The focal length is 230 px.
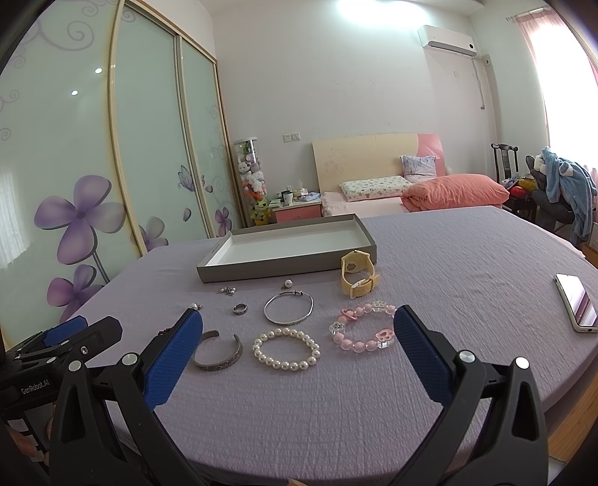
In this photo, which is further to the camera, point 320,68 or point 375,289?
point 320,68

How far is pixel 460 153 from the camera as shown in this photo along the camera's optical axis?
214.6cm

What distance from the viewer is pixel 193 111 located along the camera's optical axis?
5.006 ft

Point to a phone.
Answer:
[577,306]

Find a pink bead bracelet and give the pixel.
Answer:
(364,330)

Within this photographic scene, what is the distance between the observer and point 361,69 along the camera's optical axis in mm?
1908

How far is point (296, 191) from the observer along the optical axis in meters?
2.318

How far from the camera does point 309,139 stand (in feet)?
7.354

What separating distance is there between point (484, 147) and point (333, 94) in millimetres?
2081

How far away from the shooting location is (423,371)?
0.234ft

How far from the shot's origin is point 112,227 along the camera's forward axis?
73.1cm

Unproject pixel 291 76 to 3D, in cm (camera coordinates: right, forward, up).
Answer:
(-7.4, 198.9, 176.1)

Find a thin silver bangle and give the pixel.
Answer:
(287, 308)

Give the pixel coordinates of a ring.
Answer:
(240, 309)

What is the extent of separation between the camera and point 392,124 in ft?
6.953

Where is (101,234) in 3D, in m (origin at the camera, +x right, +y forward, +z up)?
(-0.779, 0.667, 0.034)

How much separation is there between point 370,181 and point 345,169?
292mm

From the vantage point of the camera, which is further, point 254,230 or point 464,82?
point 464,82

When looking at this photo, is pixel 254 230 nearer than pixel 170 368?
No

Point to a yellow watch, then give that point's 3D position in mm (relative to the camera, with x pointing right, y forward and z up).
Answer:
(356, 273), at (93, 362, -50)

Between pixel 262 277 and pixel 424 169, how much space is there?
231.4cm

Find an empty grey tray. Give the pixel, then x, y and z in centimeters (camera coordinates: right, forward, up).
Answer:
(269, 269), at (-4.9, 38.9, -4.6)

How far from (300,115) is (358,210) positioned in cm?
125.2
